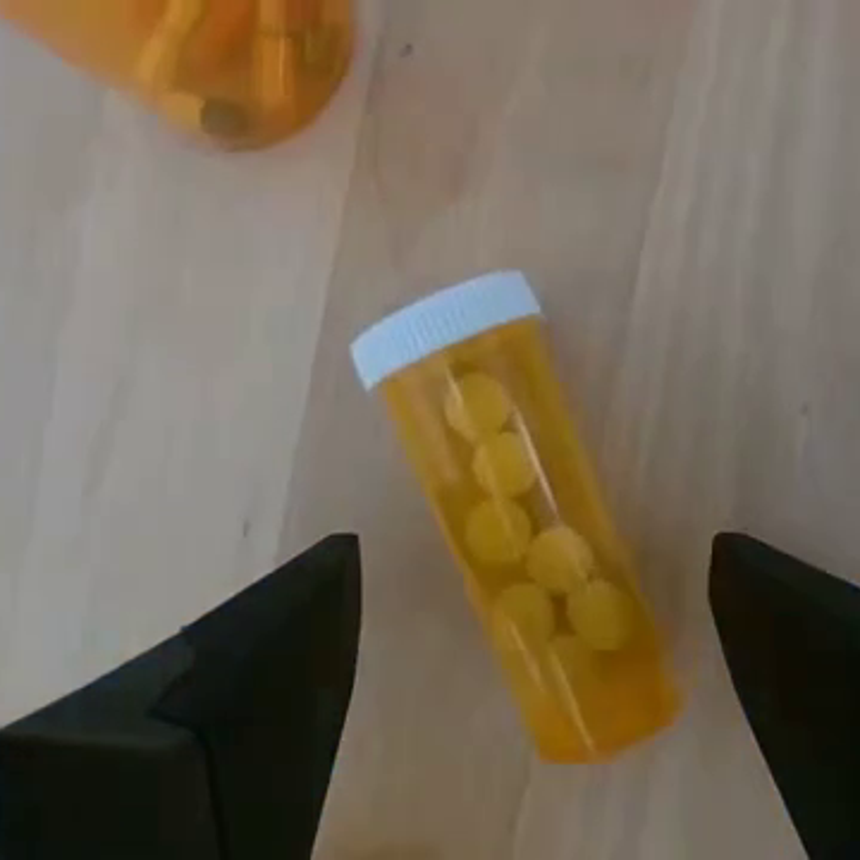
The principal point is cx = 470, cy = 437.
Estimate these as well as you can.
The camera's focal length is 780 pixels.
where's the bottle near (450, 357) relative to the fingertips? xyz in centimetres, axes x right, y forward, z up
Answer: -1.3, -1.1, 2.9
